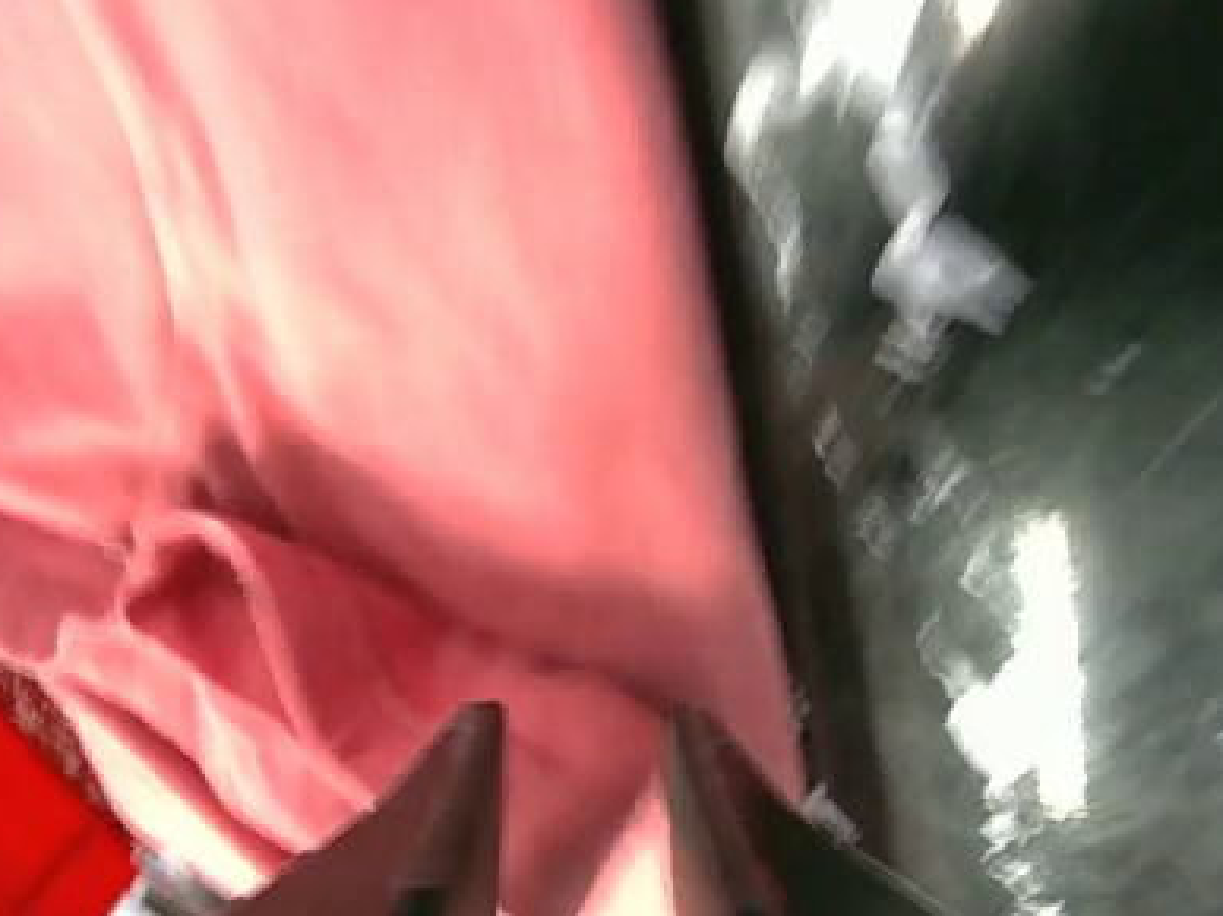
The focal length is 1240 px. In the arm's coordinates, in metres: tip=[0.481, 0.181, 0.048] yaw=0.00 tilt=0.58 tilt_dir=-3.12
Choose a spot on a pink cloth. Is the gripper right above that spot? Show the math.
Pink cloth: at (216, 134)
Where the gripper would land: (703, 562)
Gap right in the image ≈ -0.072 m
Gap up in the image ≈ 0.042 m
Image right, in the arm's axes = (cos(yaw), sin(yaw)) = (cos(0.00), sin(0.00)) = (1.000, 0.000)
Image up, in the arm's axes = (-sin(yaw), cos(yaw)) = (0.000, 1.000)
Move = gap right × image right + gap up × image up = -0.072 × (1.000, 0.000) + 0.042 × (0.000, 1.000) = (-0.072, 0.042) m
New position = tip + move = (0.481, 0.181) + (-0.072, 0.042) = (0.409, 0.223) m
Length of the move = √((-0.072)² + 0.042²) = 0.083 m
Lined up (within 0.02 m)? 0.083 ≥ 0.02, so no
